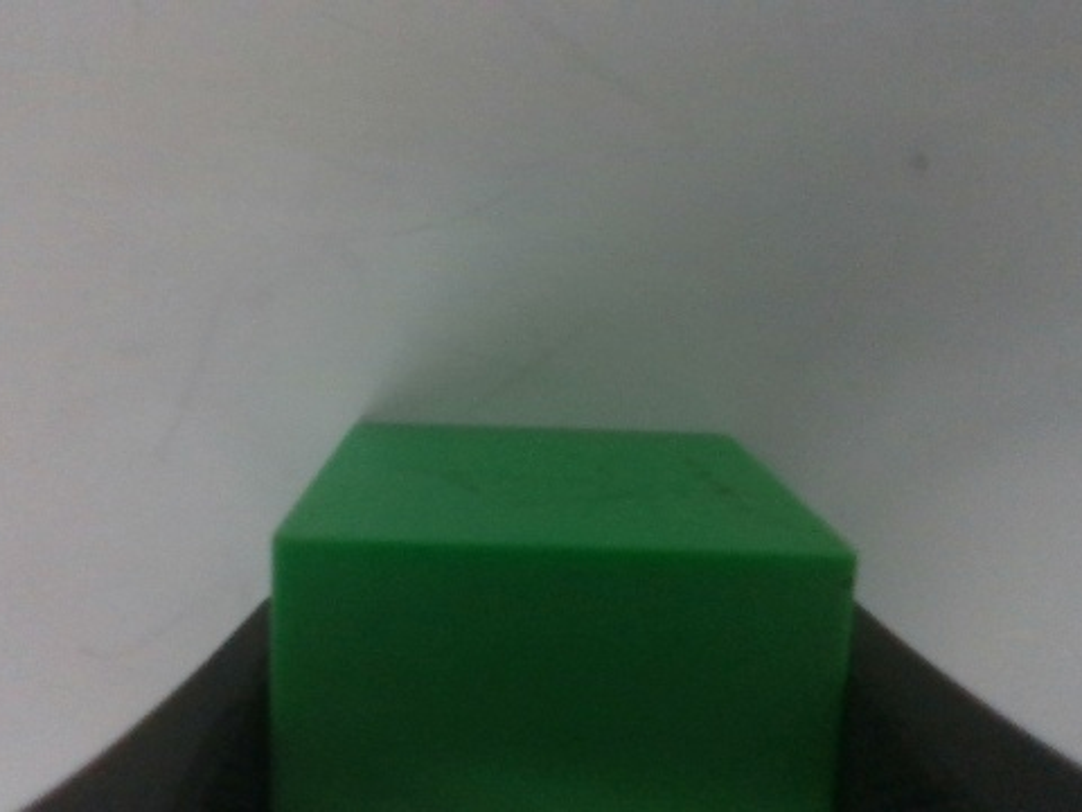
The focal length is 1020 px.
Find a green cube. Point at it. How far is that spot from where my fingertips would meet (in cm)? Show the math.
Where the fingertips would meet: at (538, 672), depth ≈ 11.9 cm
Green cube: at (562, 630), depth ≈ 9.5 cm
Ahead = object depth - fingertip depth = 9.5 - 11.9 = -2.4 cm
Right of the fingertips ≈ 0.1 cm
Down from the fingertips ≈ -1.0 cm
Total distance = √(ahead² + right² + down²) = √((-2.4)² + 0.1² + (-1.0)²) = 2.6 cm
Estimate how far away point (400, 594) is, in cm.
9.5
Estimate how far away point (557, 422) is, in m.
0.14
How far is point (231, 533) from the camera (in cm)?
13.8
